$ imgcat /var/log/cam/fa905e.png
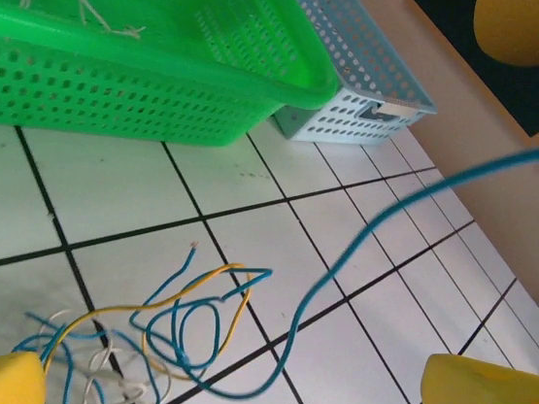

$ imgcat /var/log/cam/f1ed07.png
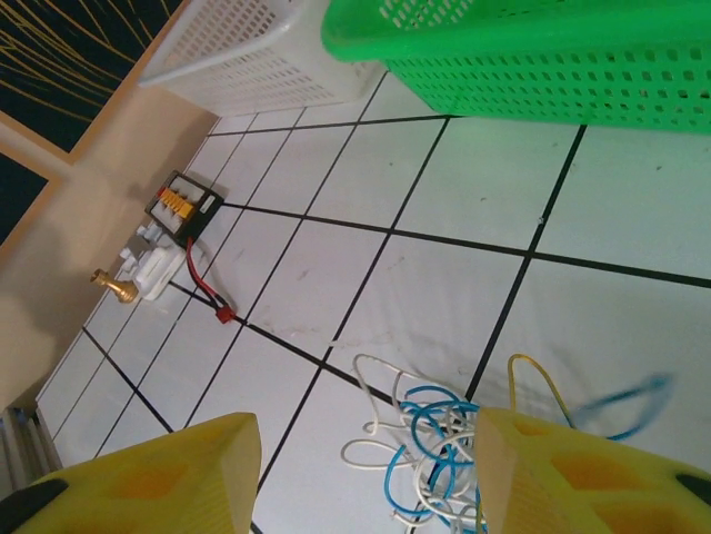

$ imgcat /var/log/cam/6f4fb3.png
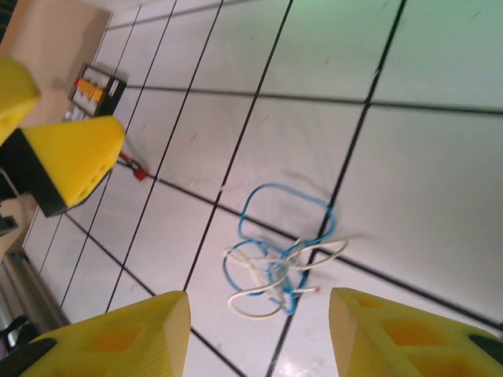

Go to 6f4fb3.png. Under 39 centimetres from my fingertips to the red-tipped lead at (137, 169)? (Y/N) Y
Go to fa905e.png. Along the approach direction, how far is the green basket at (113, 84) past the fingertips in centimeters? 14.8
